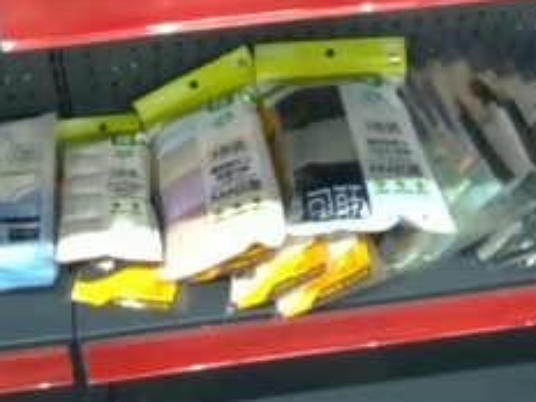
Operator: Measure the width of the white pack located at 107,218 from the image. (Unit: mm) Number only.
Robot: 87
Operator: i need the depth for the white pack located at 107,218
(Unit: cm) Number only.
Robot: 70.9
